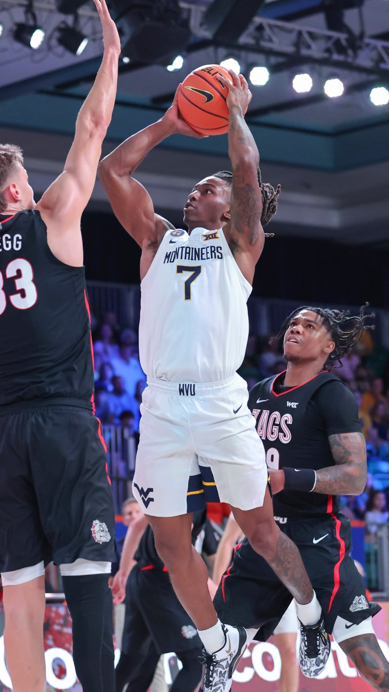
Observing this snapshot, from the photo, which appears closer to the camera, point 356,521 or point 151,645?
point 151,645

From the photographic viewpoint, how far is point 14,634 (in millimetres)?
4930

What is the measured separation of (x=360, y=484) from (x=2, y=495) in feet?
5.13

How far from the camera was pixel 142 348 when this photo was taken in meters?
5.46

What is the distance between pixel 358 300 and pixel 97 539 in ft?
76.4

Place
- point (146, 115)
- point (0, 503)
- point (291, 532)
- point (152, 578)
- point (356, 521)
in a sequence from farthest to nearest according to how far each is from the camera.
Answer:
1. point (146, 115)
2. point (356, 521)
3. point (152, 578)
4. point (291, 532)
5. point (0, 503)

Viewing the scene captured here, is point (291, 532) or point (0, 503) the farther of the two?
point (291, 532)

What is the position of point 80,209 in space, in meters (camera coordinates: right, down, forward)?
(-0.42, -0.51, 5.14)

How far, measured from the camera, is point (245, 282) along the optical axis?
548 centimetres

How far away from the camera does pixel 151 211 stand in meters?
5.71

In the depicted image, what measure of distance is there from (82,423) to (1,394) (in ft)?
1.07

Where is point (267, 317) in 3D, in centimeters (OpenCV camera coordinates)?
(131, -50, 2488)

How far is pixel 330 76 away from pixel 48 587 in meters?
8.25

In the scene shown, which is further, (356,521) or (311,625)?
(356,521)

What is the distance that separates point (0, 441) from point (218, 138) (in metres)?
19.0

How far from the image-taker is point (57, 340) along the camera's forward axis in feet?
16.3

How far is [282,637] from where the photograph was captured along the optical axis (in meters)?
10.7

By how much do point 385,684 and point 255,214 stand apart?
6.29 feet

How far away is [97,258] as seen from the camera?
2447 cm

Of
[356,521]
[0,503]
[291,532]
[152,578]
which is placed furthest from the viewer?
[356,521]

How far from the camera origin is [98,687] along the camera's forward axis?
481 centimetres

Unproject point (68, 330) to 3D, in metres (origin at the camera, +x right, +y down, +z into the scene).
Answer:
(-0.46, -0.06, 5.01)

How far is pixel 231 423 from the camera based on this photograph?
5192 mm
